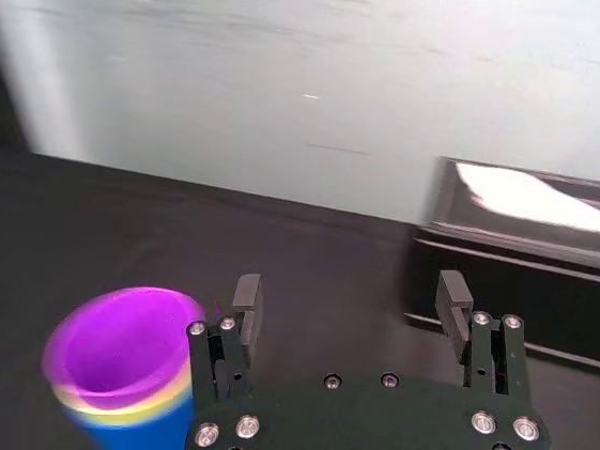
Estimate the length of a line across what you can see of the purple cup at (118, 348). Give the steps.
Actual size ~ 6.2 cm
Opposite edges: (99, 409), (138, 288)
Apparent size = sqrt((138 - 99)**2 + (409 - 288)**2) = 127 px
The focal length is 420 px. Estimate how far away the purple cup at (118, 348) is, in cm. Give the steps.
Distance from the camera = focal length * actual size / apparent size = 420 * 6.2 / 127 = 20.5 cm
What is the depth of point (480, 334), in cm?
15.2
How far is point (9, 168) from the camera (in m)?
0.560
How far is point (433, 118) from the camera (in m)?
0.658
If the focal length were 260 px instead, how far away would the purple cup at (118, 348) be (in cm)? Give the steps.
Distance from the camera = focal length * actual size / apparent size = 260 * 6.2 / 127 = 12.7 cm
